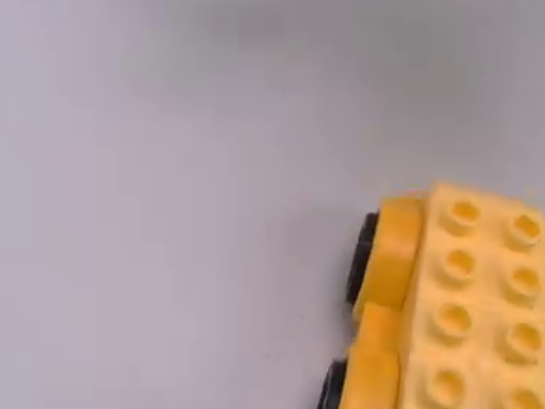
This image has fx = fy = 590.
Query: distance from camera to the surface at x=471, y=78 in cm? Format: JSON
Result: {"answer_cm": 24.8}
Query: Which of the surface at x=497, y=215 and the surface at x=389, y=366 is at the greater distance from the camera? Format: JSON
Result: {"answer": "surface at x=497, y=215"}
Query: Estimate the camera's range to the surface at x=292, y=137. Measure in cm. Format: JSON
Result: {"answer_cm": 21.4}
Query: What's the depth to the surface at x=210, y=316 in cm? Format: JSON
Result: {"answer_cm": 16.5}
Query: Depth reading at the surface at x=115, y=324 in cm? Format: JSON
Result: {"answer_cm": 16.2}
